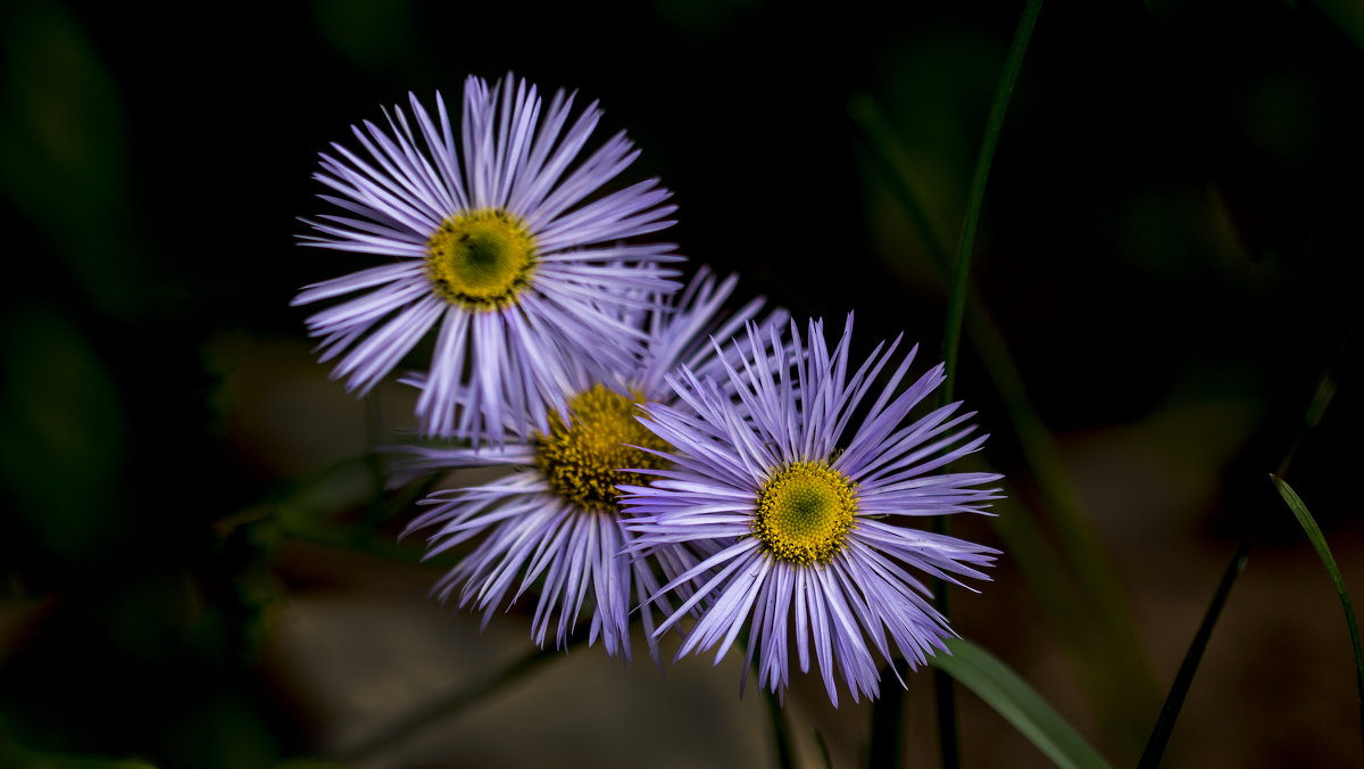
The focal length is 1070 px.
is the purple daisy flower at (575, 488) thinner than 9.4 centimetres across
A) No
B) Yes
Answer: B
I'm about to grab the flower head at (811, 507). How wide is it?
Answer: 3 centimetres.
Need to know the nearer one: the flower head at (811, 507) or the blade of grass at (1056, 495).
A) the blade of grass
B) the flower head
Answer: B
So how far is the blade of grass at (1056, 495) from the flower head at (811, 507)?
A) 10 centimetres
B) 20 centimetres
C) 5 centimetres
D) 3 centimetres
Answer: C
